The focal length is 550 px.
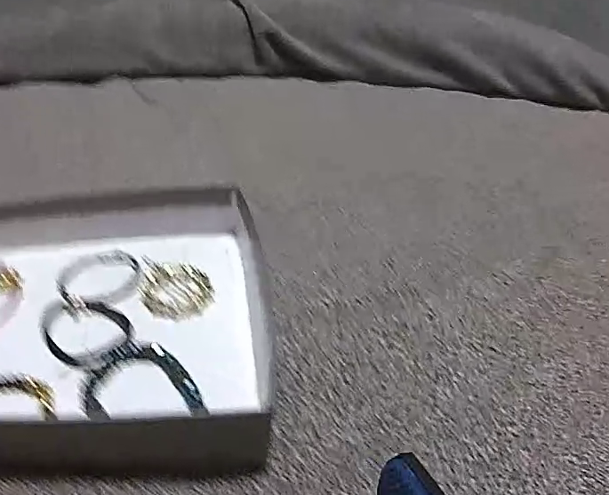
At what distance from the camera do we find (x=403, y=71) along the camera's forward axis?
28.98 inches

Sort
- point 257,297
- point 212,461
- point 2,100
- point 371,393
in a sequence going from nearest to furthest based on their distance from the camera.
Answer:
point 212,461
point 371,393
point 257,297
point 2,100

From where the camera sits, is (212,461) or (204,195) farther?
(204,195)

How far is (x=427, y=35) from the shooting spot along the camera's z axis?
29.10 inches

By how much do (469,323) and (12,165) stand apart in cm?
42.1

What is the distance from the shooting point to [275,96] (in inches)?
25.74

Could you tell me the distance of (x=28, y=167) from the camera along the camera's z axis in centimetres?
46.2

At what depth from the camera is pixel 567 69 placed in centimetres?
74.7

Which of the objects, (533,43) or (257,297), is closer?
(257,297)

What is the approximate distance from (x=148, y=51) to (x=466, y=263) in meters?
0.56

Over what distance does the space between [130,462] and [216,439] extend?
3.7cm

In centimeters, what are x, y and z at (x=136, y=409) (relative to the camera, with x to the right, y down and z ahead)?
(-7.4, 7.2, 22.8)

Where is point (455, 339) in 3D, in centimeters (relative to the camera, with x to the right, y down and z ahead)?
(8.3, 4.6, 28.5)

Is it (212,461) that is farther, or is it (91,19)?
(91,19)

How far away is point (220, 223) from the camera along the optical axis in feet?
1.17

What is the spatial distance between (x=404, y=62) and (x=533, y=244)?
1.423ft

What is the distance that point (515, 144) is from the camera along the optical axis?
574 millimetres

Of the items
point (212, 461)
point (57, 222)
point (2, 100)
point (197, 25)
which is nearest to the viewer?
point (212, 461)

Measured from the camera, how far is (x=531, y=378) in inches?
10.29

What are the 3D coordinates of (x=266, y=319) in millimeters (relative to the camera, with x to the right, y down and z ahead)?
(-17, 33, 250)

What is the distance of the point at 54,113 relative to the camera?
0.60m

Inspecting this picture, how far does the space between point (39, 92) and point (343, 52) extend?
419 mm

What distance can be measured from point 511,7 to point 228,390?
2.54 meters
